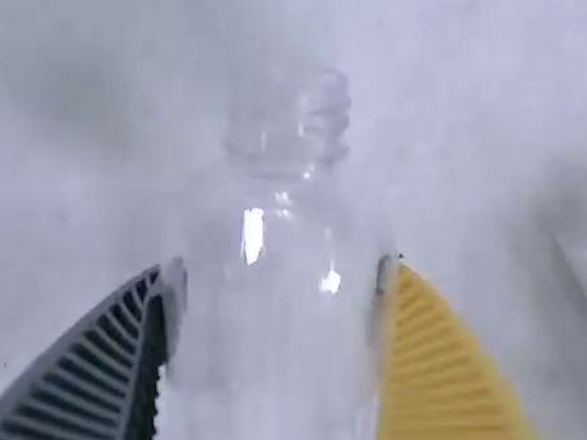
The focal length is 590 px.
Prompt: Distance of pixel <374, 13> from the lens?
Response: Estimated at 146 millimetres.

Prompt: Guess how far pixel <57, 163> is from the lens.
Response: Close to 146 millimetres.

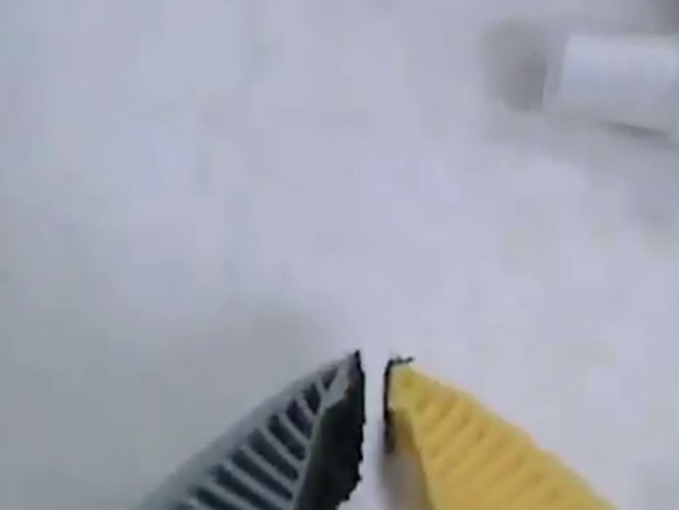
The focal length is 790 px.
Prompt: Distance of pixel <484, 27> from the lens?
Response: Estimated at 164 millimetres.

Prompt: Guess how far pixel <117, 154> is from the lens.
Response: Close to 165 millimetres.

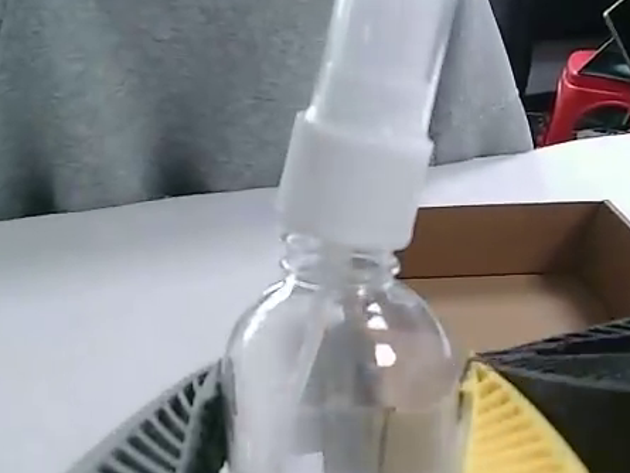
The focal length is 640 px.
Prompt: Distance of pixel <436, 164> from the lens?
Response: Estimated at 541 millimetres.

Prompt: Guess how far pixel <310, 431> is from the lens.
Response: Close to 104 millimetres.

